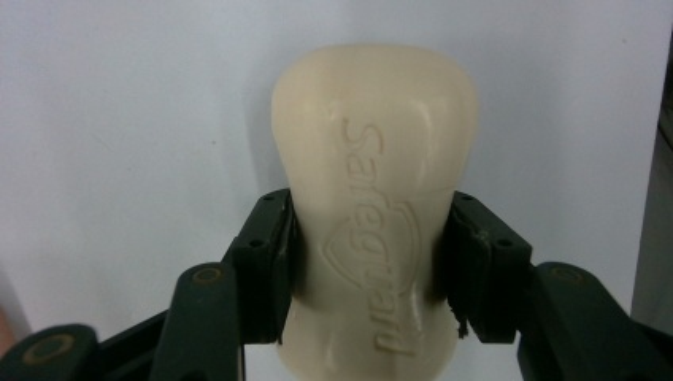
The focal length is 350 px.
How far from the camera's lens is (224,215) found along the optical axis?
112mm

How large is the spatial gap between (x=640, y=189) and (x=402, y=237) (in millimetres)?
95

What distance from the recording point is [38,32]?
9.5 centimetres

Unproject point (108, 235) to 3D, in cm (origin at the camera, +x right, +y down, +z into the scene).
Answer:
(-7.5, 1.5, 11.2)

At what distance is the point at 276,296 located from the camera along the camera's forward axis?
74mm

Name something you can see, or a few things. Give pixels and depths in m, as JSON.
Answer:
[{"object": "cream soap bar", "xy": [373, 215], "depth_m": 0.077}]

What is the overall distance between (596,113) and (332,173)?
9.1 cm

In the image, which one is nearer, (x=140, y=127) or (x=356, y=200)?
(x=356, y=200)

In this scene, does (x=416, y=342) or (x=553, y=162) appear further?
(x=553, y=162)

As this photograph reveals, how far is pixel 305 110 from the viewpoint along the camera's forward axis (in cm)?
7.3

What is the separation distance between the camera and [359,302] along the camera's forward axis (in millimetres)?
81

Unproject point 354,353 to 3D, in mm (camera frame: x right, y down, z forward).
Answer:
(4, 39, 82)

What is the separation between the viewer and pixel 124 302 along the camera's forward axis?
11.9cm

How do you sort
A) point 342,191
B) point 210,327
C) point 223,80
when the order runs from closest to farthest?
point 210,327 → point 342,191 → point 223,80

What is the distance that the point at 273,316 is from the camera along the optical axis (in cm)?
7.3

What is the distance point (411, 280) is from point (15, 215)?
12.4 centimetres

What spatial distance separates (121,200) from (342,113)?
82mm

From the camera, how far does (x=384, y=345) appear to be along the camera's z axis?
8.1cm
